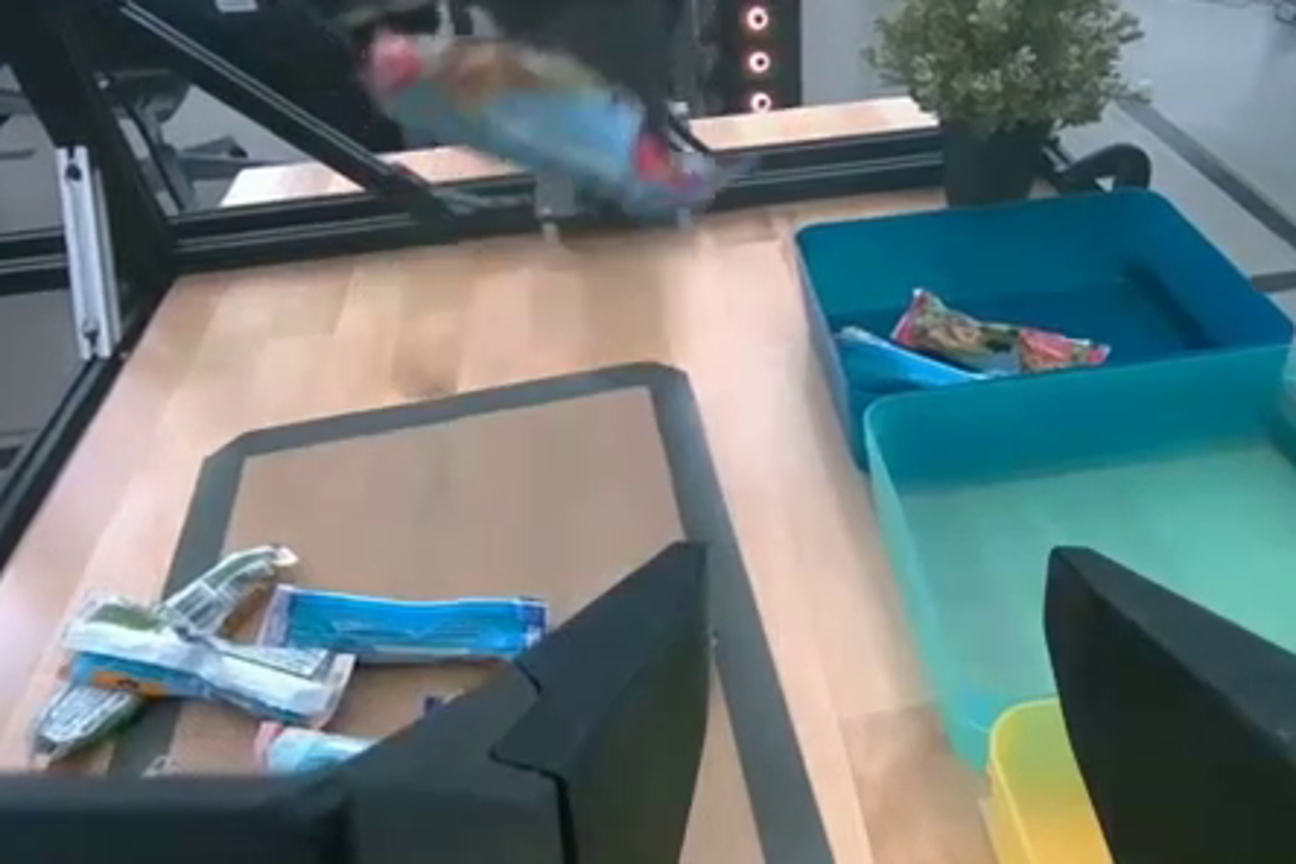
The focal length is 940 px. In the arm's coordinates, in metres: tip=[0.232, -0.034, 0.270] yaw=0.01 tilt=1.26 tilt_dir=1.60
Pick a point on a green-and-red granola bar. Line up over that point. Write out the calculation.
Green-and-red granola bar: pixel (547, 112)
Spot straight below the gripper: below the image
Error right in the image: about -0.093 m
Error up in the image: about 0.242 m
Image right, in the arm's axes = (cos(yaw), sin(yaw)) = (cos(0.01), sin(0.01)) = (1.000, 0.010)
Image up, in the arm's axes = (-sin(yaw), cos(yaw)) = (-0.010, 1.000)
Move = error right * image right + error up * image up = -0.093 * (1.000, 0.010) + 0.242 * (-0.010, 1.000) = (-0.095, 0.241) m
New position = tip + move = (0.232, -0.034) + (-0.095, 0.241) = (0.137, 0.207) m
Distance to move = sqrt((-0.095)^2 + 0.241^2) = 0.259 m
Lined up before moving (within 0.02 m)? 0.259 >= 0.02, so no
